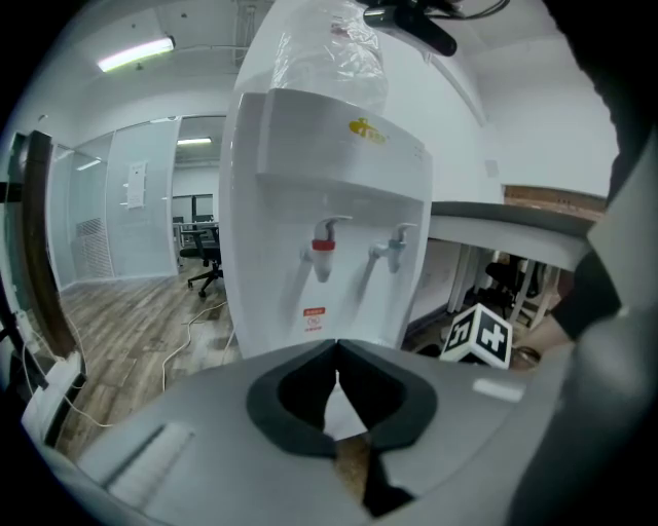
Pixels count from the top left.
### What's the distance to point (402, 370) from the camera position?
I'd say 2.4 inches.

### Is it the case that point (446, 296) lies farther from the camera than point (350, 235)?
yes

### Is point (339, 261) nearer to the camera than point (389, 291), or the other way round?
Point (339, 261), I think.

### How far from point (339, 261) is point (402, 370)?
~6.6 inches

### Report the depth value at point (418, 263).
About 9.9 inches from the camera.

